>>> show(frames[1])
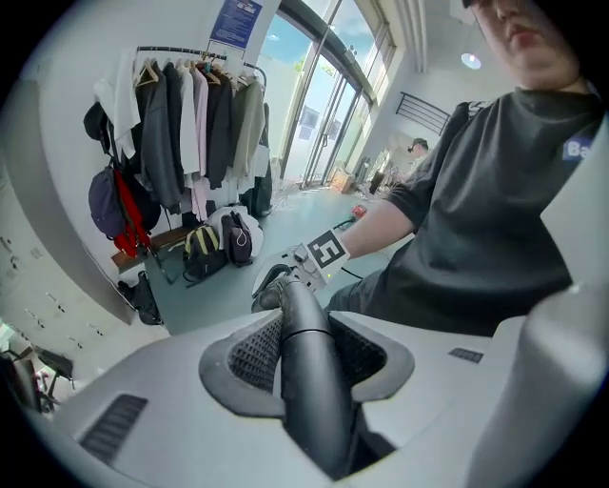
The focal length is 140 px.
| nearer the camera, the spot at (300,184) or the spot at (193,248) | the spot at (193,248) |
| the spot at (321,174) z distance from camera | 334.9 centimeters |
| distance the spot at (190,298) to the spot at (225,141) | 115.0 centimeters |
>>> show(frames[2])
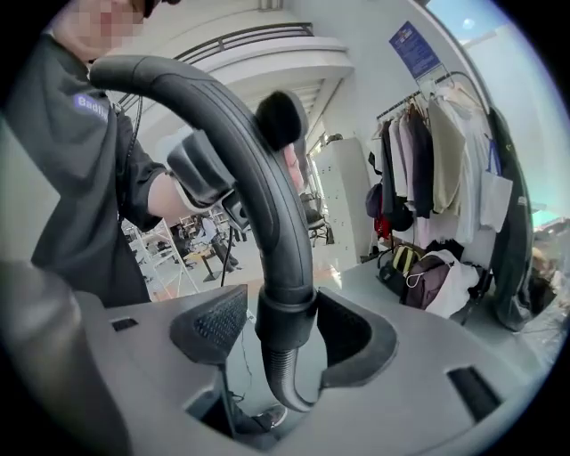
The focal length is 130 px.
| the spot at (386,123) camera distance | 77.9 centimeters |
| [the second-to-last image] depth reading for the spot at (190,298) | 91.2 centimeters |
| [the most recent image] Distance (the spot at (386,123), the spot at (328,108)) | 168.7 centimeters |
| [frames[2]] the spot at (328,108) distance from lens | 189.2 centimeters |
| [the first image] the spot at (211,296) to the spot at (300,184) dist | 260.3 centimeters |
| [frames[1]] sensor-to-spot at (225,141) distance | 69.2 centimeters |
